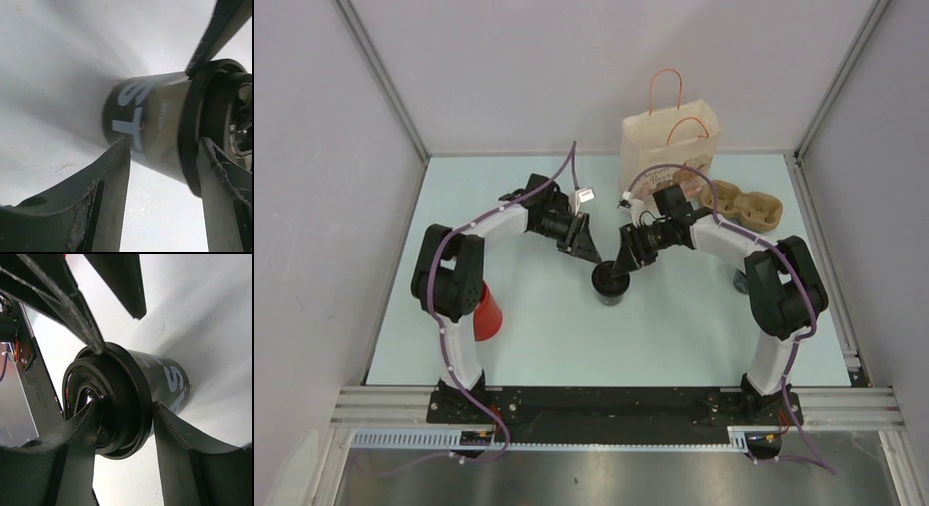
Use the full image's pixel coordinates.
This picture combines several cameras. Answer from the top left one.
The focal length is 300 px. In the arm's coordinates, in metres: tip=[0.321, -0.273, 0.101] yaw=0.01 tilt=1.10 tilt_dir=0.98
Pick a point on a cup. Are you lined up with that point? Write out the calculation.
Cup: pixel (146, 115)
Spot straight below the gripper: (64, 131)
Error right in the image ≈ 0.025 m
Error up in the image ≈ 0.013 m
Image right, in the arm's axes = (cos(yaw), sin(yaw)) = (cos(0.01), sin(0.01)) = (1.000, 0.010)
Image up, in the arm's axes = (-sin(yaw), cos(yaw)) = (-0.010, 1.000)
Move = error right * image right + error up * image up = 0.025 * (1.000, 0.010) + 0.013 * (-0.010, 1.000) = (0.025, 0.013) m
Target = tip + move = (0.321, -0.273) + (0.025, 0.013) = (0.346, -0.260) m
Distance to move = sqrt(0.025^2 + 0.013^2) = 0.028 m
Lined up (within 0.02 m)? 0.028 >= 0.02, so no
